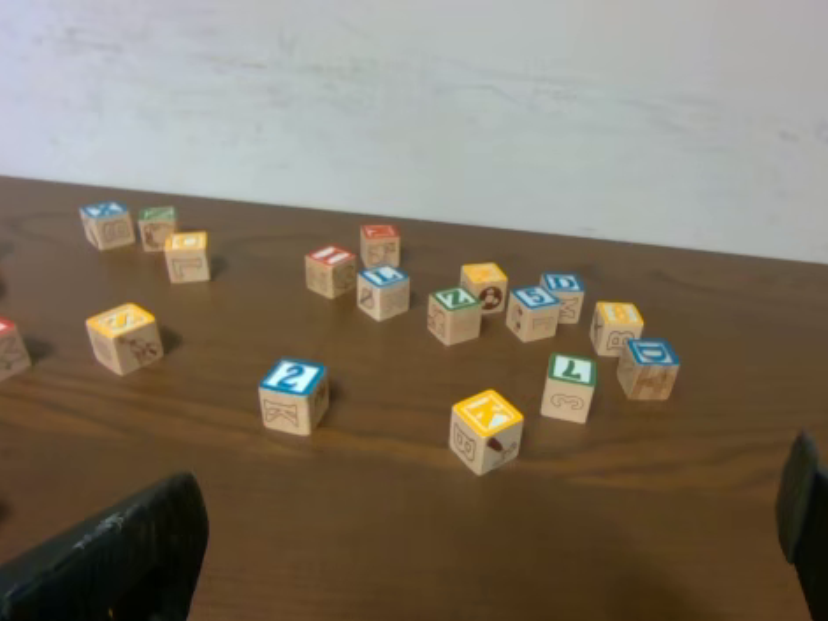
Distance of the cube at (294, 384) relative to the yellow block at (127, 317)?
Around 132 millimeters.

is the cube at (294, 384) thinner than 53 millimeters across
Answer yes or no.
Yes.

